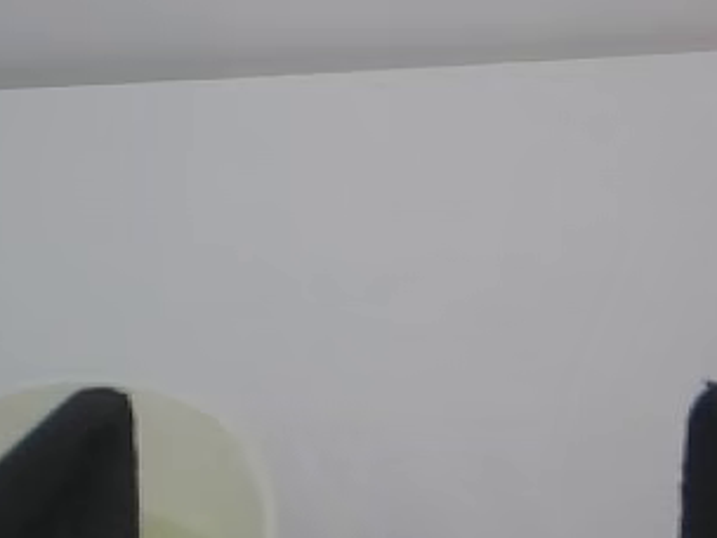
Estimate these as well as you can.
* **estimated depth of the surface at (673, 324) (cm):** 36
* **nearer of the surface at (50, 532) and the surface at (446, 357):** surface at (50, 532)
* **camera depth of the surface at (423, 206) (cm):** 41
